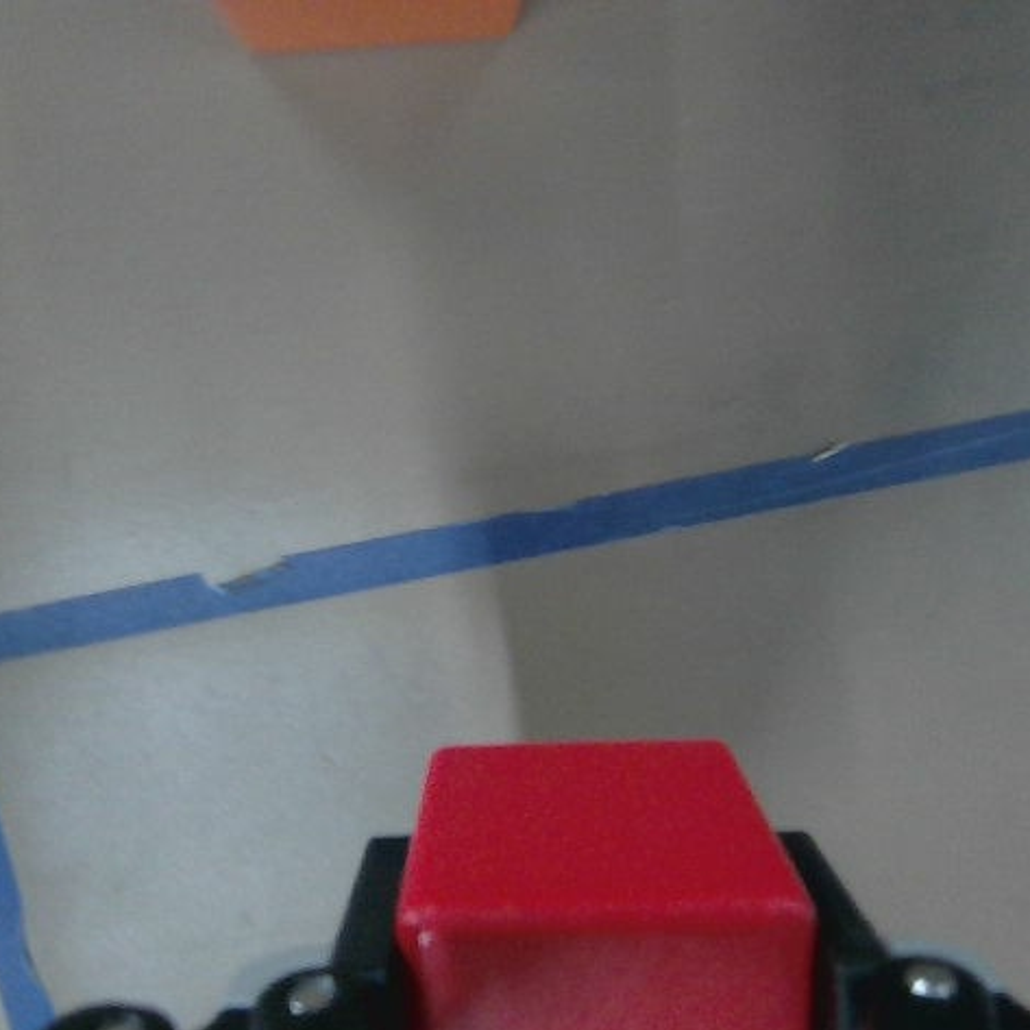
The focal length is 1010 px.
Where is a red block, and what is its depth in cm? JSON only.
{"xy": [602, 893], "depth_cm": 12.0}
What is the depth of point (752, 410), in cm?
20.0
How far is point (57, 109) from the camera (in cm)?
18.1
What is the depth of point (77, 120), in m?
0.182
